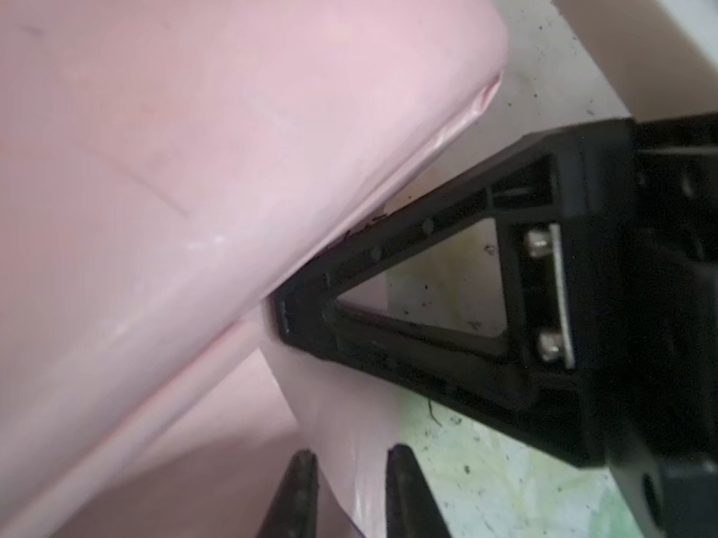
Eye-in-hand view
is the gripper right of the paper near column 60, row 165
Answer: Yes.
